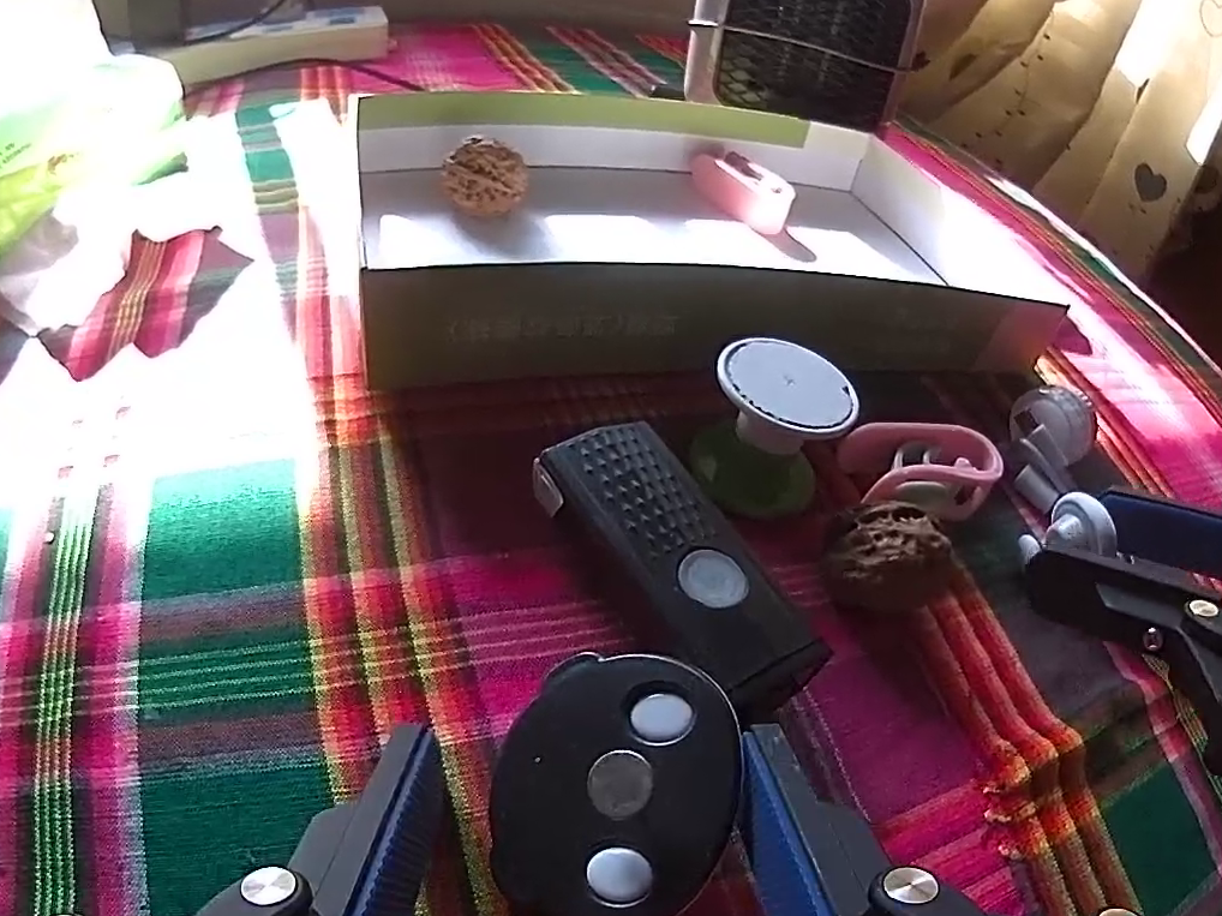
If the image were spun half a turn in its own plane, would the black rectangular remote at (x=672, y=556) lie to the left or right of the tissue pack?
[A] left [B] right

[A] left

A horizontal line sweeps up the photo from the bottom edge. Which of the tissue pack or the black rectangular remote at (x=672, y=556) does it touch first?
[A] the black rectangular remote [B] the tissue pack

[A] the black rectangular remote

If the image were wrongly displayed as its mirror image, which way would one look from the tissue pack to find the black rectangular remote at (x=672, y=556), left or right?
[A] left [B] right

[A] left

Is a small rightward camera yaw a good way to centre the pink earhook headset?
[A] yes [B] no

[A] yes

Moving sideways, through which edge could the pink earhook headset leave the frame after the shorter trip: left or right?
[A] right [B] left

[A] right

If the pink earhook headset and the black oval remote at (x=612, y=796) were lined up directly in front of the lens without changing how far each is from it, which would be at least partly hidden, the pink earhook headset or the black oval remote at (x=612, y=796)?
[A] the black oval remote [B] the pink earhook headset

[B] the pink earhook headset

